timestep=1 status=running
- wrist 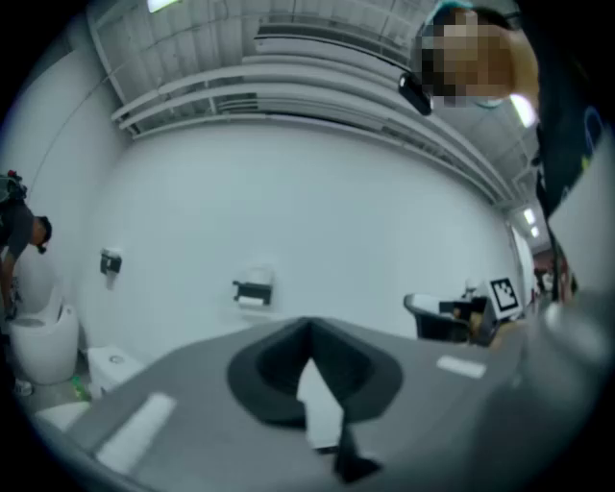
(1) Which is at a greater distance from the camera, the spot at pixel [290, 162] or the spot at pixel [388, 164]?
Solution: the spot at pixel [388, 164]
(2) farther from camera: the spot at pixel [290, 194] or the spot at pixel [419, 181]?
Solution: the spot at pixel [419, 181]
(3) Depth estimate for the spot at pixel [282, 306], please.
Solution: 669 millimetres
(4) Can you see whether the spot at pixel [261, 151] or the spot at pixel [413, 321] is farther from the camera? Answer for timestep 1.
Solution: the spot at pixel [261, 151]
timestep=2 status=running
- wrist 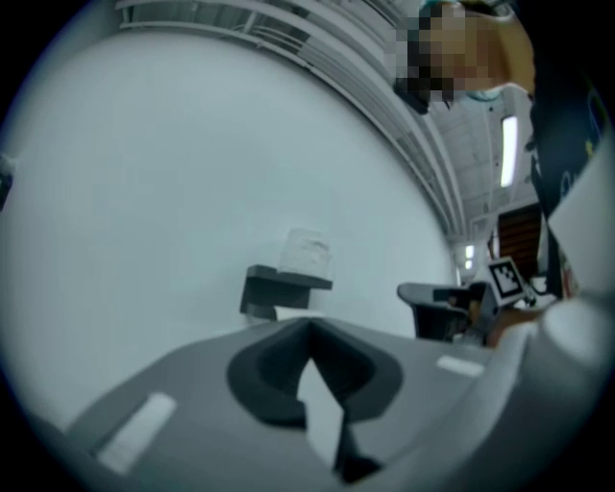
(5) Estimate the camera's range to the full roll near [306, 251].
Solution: 281 millimetres
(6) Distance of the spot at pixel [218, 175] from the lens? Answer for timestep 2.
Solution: 302 millimetres
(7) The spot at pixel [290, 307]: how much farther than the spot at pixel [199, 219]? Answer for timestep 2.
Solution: 62 millimetres
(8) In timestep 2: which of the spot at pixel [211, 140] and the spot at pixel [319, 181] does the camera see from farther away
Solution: the spot at pixel [319, 181]
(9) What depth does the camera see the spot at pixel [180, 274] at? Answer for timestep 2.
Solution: 223 millimetres
